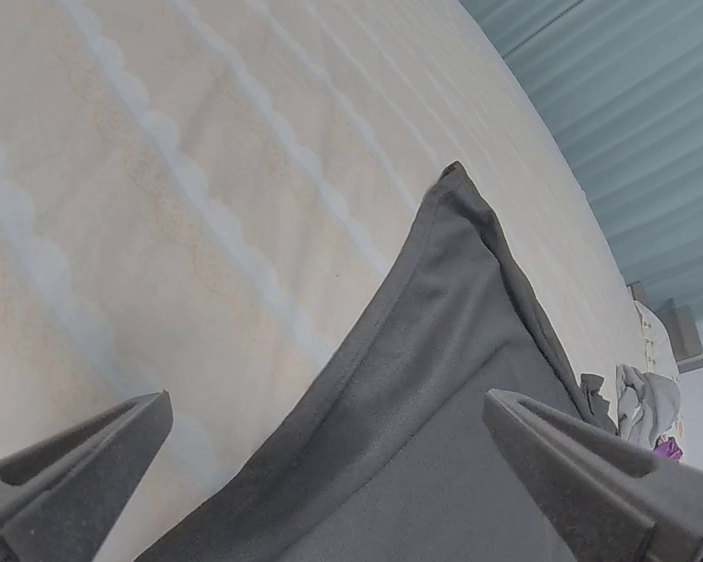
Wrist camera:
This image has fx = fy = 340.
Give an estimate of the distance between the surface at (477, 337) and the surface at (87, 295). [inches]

10.1

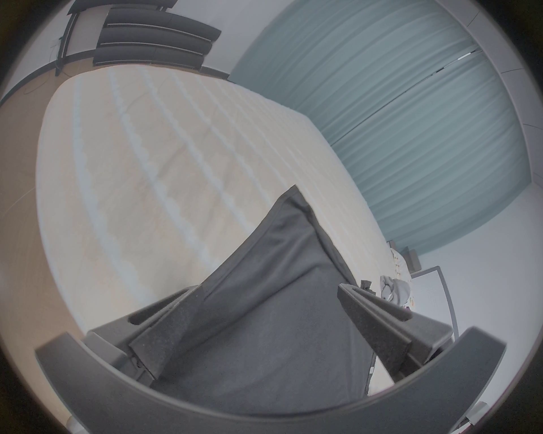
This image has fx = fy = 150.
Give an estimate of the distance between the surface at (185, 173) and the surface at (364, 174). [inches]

63.1

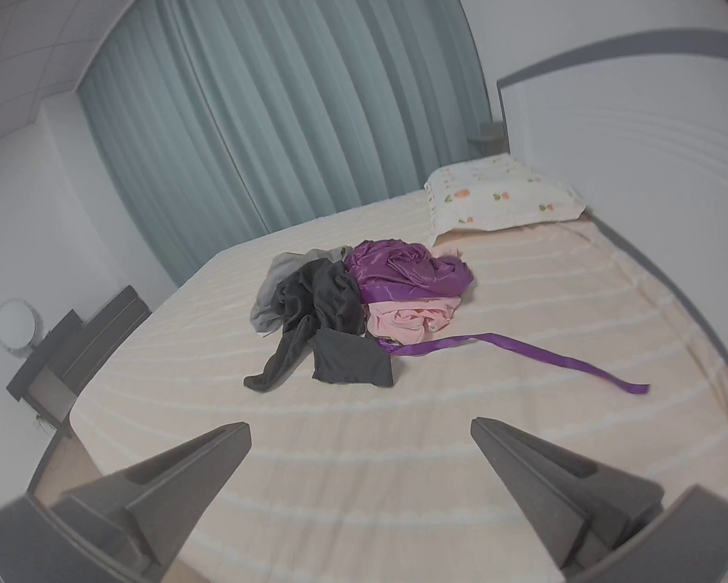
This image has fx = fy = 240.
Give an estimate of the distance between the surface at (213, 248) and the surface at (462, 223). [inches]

86.8

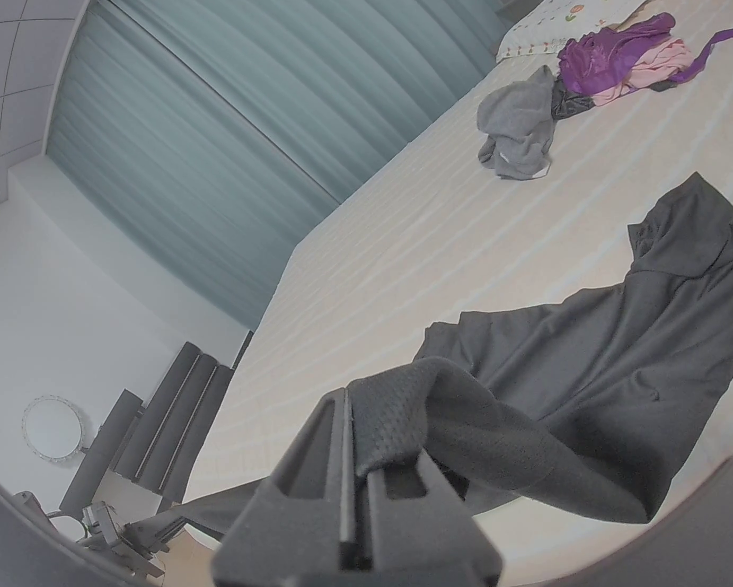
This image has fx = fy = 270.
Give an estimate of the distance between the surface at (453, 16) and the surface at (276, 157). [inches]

53.9

